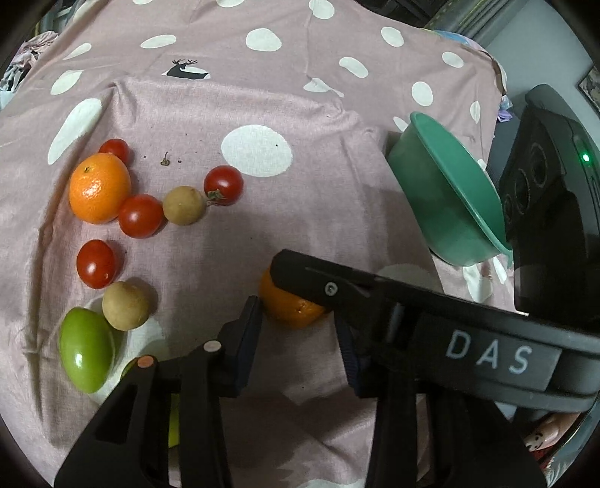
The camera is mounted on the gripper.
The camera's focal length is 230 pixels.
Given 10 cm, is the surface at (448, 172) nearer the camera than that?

no

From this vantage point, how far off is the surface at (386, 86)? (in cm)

I'd say 40.5 cm.

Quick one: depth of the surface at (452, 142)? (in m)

Close to 0.250 m.

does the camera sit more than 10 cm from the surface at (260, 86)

yes

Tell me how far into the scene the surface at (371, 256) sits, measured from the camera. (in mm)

175 mm from the camera.

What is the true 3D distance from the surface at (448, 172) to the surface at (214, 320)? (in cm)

Estimated: 20.0 cm.

